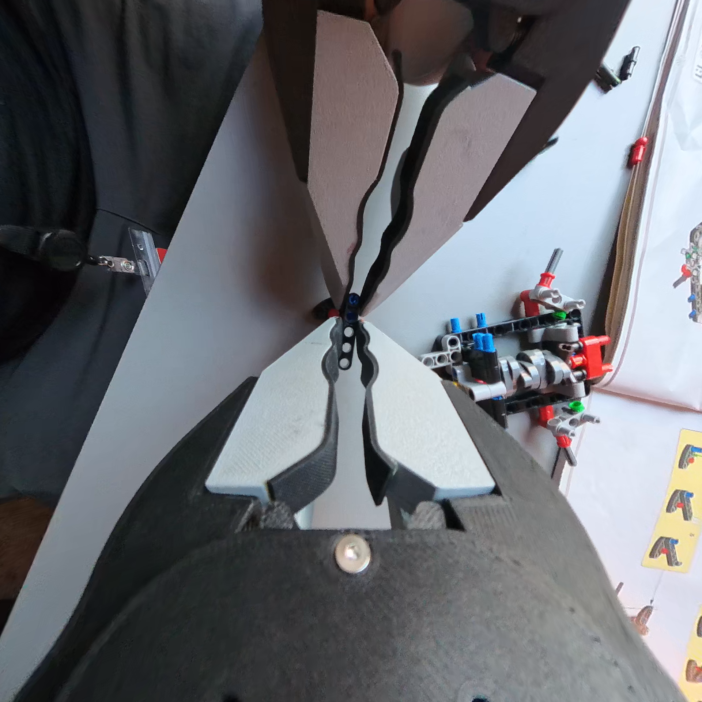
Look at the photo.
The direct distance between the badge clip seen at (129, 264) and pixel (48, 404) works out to 13.5 cm.
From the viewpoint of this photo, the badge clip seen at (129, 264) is 26.2 cm away.
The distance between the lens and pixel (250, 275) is 16.2 cm.
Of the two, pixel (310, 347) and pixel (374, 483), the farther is pixel (310, 347).
